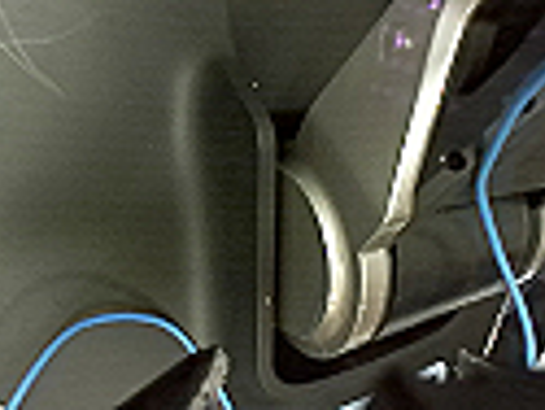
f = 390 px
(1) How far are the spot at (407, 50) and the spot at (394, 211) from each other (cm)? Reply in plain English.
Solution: Taking depth into account, the spot at (407, 50) and the spot at (394, 211) are 6.7 cm apart.
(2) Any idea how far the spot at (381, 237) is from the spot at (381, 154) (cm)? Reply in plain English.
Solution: Straight-line distance, the spot at (381, 237) to the spot at (381, 154): 3.8 cm.
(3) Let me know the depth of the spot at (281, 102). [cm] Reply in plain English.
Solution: The spot at (281, 102) appears at a camera distance of 28.8 cm.
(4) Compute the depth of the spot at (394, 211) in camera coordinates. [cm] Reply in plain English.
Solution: The range from the camera to the spot at (394, 211) is 17.3 cm.
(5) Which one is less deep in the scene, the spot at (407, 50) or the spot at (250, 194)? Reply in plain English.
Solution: Depth-wise, of the spot at (407, 50) and the spot at (250, 194), the nearer is the spot at (407, 50).
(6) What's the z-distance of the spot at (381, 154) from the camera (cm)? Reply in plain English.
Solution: Looking through the camera, the spot at (381, 154) is about 17.2 cm away.
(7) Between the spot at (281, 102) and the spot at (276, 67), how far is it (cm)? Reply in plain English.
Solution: Going straight from the spot at (276, 67) to the spot at (281, 102) covers 2.5 cm.
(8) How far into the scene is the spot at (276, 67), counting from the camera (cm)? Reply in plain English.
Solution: The range from the camera to the spot at (276, 67) is 28.7 cm.
